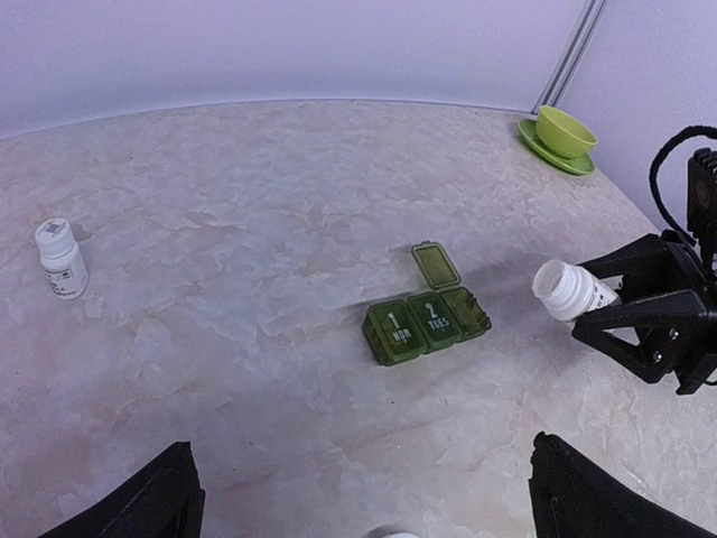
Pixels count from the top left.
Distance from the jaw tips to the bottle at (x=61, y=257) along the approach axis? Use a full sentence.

Counting only the direction the gripper points, the bottle at (x=61, y=257) is ahead of the jaw tips by 4.8 inches.

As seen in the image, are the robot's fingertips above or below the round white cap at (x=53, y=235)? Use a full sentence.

The robot's fingertips appear below the round white cap at (x=53, y=235) in the image.

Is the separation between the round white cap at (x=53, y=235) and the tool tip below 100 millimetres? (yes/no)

No.

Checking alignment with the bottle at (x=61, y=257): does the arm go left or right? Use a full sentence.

Relative to my fingers, the bottle at (x=61, y=257) is on my left.

